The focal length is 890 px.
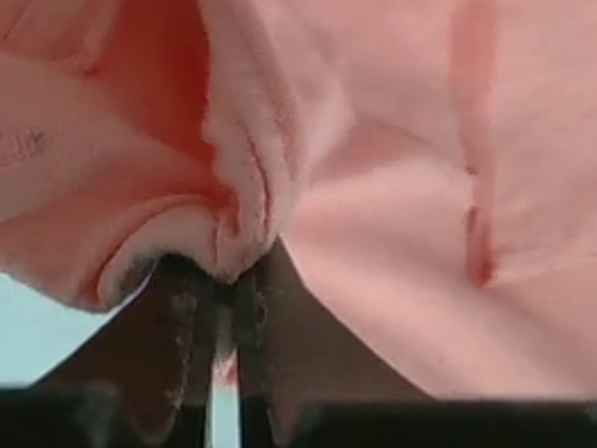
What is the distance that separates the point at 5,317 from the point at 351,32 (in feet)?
0.32

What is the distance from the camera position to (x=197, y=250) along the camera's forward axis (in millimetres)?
121

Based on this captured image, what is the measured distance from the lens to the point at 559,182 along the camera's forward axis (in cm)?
24.3

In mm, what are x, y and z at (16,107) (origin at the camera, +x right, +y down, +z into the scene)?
(-46, -19, 140)

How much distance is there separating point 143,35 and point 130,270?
0.186 feet

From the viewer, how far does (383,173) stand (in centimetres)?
21.1

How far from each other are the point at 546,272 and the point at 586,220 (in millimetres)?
19

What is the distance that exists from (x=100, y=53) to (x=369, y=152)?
0.242ft

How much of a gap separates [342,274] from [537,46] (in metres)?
0.07

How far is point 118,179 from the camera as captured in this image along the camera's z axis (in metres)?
0.14

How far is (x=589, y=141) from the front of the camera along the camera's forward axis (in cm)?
24.2

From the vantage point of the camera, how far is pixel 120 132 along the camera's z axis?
14.3 centimetres

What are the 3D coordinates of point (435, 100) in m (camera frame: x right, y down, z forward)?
(0.032, -0.030, 0.212)

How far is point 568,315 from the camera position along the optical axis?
27.2cm

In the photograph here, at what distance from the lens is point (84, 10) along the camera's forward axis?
0.15 metres

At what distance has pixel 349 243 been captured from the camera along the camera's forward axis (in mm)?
216

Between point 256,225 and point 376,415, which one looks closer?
point 376,415

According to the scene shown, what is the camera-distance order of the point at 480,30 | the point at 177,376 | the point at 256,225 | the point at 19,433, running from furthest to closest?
1. the point at 480,30
2. the point at 256,225
3. the point at 177,376
4. the point at 19,433

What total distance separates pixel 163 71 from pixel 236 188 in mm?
39

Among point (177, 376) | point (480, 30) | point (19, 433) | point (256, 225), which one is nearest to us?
point (19, 433)

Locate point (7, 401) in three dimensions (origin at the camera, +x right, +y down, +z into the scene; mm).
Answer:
(-11, 7, 34)
